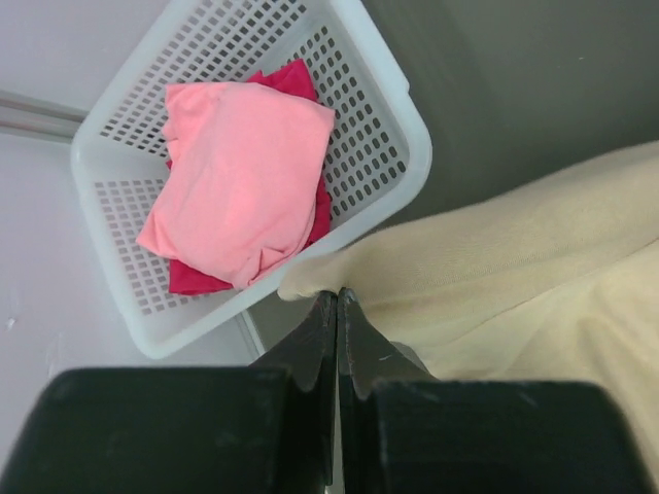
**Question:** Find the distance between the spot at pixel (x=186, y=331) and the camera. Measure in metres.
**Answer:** around 0.365 metres

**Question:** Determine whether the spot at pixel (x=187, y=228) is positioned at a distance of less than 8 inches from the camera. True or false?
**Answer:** false

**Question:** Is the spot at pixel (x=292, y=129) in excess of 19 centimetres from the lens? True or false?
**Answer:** true

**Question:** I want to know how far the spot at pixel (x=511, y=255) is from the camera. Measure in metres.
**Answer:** around 0.199 metres

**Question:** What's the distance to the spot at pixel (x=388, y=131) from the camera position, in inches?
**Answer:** around 14.1 inches

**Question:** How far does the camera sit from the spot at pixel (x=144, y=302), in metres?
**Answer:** around 0.420 metres

